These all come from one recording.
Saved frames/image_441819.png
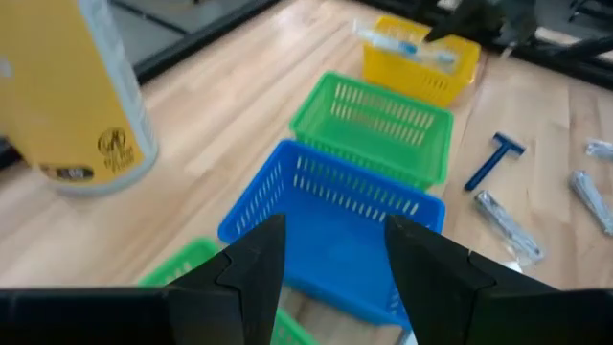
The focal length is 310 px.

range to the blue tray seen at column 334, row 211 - 306 millimetres
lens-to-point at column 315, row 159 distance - 282 millimetres
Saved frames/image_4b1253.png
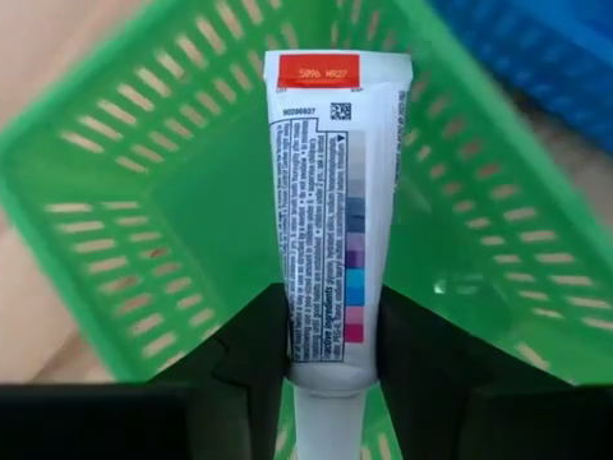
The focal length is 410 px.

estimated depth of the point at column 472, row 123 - 108 millimetres
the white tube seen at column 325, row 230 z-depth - 89 millimetres
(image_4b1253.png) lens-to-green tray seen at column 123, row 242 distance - 135 millimetres
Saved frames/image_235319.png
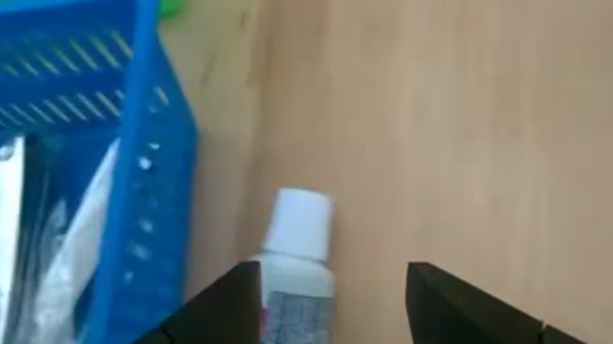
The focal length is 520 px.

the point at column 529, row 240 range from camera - 141 millimetres
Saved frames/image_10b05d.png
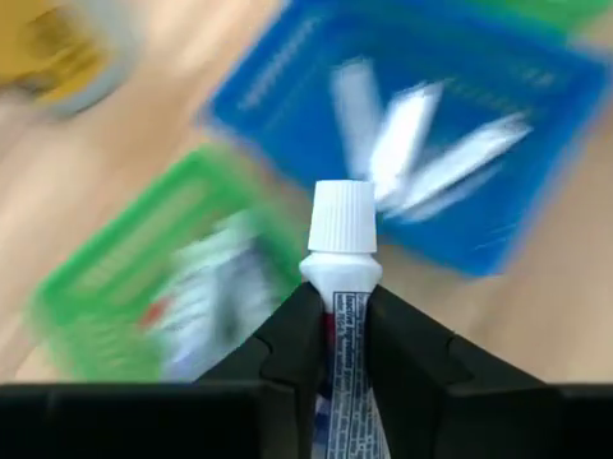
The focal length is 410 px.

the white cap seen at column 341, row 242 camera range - 102 millimetres
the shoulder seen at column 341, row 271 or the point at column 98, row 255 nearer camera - The shoulder seen at column 341, row 271
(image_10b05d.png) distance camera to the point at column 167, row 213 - 214 millimetres
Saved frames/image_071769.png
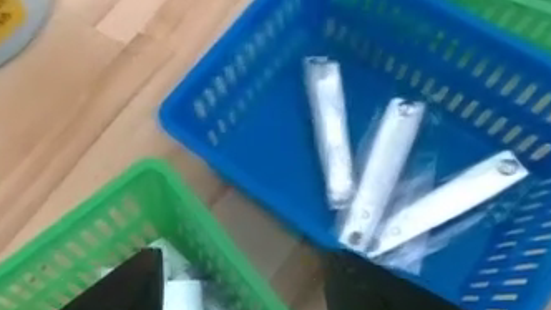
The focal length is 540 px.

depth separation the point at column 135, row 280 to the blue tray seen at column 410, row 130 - 175 millimetres
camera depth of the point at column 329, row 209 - 255 millimetres
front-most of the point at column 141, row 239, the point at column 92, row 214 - The point at column 92, row 214
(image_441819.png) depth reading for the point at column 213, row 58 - 449 millimetres
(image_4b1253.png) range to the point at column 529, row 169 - 100 millimetres
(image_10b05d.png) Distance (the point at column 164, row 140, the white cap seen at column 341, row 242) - 208 millimetres
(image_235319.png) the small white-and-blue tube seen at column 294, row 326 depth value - 130 millimetres
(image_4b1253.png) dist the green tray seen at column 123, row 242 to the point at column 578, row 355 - 145 millimetres
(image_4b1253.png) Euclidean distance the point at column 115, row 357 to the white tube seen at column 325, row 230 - 67 millimetres
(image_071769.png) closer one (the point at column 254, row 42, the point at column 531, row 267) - The point at column 531, row 267
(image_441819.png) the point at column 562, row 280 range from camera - 292 millimetres
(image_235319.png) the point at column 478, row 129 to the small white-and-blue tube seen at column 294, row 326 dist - 79 millimetres
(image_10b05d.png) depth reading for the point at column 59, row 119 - 288 millimetres
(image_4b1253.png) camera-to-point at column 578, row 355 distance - 122 millimetres
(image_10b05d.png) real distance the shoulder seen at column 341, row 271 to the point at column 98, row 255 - 152 millimetres
